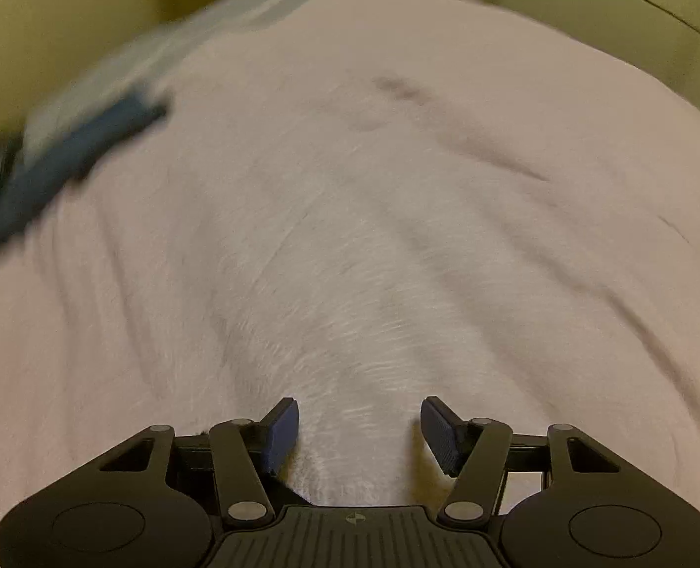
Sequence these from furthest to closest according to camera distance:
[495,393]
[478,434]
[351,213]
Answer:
[351,213]
[495,393]
[478,434]

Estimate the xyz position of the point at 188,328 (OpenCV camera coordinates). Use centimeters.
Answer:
(-7.9, 2.1, 16.6)

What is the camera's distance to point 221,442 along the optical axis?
0.254 ft

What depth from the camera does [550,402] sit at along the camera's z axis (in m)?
0.12

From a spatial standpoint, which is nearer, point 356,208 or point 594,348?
point 594,348

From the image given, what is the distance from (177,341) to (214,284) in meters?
0.03

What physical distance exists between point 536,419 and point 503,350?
1.26 inches

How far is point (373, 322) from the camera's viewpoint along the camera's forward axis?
154 mm

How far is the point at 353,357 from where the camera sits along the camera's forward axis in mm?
147

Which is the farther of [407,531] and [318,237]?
[318,237]

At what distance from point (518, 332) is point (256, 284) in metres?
0.12

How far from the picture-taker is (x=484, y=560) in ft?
0.14

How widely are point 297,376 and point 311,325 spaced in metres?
0.02

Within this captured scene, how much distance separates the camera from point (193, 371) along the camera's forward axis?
0.507ft

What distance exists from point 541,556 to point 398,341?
111 mm

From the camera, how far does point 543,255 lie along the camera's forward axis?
0.16 meters

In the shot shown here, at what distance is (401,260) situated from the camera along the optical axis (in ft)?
0.55

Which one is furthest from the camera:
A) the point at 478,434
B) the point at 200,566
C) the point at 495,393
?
the point at 495,393

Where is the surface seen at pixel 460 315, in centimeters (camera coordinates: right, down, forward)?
(4.6, 1.3, 14.9)

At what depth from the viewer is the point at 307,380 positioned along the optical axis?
14.5 centimetres

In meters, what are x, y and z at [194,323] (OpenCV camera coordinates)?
(-0.076, 0.018, 0.166)

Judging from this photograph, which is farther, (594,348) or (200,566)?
(594,348)

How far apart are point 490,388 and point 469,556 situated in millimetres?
97
